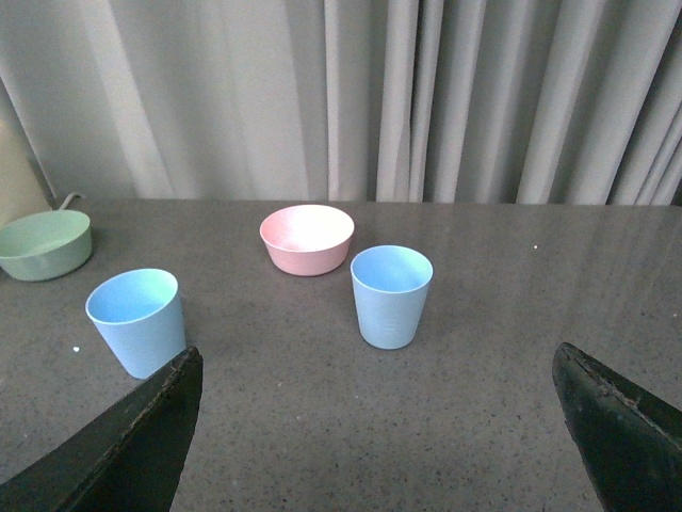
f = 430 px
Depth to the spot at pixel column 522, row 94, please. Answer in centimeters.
I'd estimate 62.7 centimeters.
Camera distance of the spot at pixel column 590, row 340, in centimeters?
Approximately 43.0 centimeters.
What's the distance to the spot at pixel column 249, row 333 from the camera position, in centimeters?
Its depth is about 44.5 centimeters.
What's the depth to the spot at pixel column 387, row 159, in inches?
About 26.1 inches from the camera.
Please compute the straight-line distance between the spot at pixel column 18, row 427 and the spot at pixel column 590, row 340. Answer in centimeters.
Roughly 53.4 centimeters.
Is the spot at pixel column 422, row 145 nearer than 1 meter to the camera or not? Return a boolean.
true
